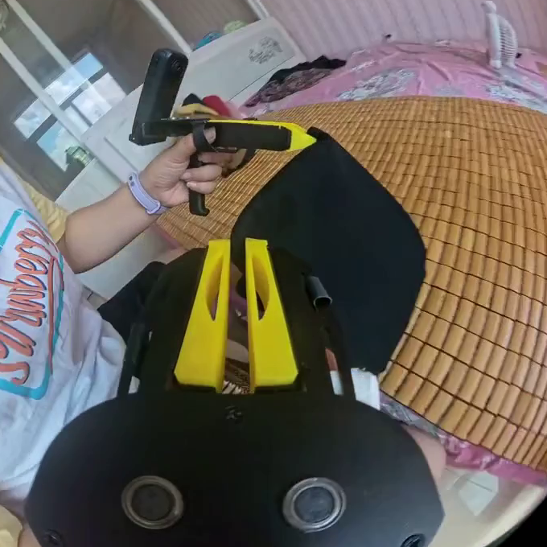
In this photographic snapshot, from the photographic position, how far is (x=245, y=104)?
1.321 m

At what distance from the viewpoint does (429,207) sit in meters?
0.381

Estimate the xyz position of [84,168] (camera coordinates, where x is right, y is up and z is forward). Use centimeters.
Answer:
(-112.7, 60.7, 94.7)

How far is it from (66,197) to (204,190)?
4.504ft

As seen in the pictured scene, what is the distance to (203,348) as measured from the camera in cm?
6.7

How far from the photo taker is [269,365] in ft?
0.219

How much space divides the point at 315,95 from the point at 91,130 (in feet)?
4.160

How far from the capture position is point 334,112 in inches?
29.33

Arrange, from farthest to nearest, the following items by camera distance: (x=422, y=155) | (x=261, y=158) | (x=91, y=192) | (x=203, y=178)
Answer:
(x=91, y=192), (x=261, y=158), (x=422, y=155), (x=203, y=178)

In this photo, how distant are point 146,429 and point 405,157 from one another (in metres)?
0.644

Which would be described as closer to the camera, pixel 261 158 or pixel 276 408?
pixel 276 408

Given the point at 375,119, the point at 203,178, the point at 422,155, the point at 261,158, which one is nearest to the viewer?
the point at 203,178

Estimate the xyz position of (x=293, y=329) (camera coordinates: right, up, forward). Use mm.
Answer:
(7, -19, 77)

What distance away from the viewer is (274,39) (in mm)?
1275

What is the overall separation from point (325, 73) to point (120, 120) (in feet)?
4.246

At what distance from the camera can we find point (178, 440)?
1.65 inches

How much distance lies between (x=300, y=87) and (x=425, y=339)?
141.1cm

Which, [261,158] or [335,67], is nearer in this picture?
[261,158]

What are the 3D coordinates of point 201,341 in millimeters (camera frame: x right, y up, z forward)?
(-22, -22, 69)

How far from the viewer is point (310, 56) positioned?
1.477 meters

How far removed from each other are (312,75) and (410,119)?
91.5cm

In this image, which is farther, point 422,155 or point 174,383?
point 422,155

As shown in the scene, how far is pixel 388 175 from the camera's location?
1.544 feet
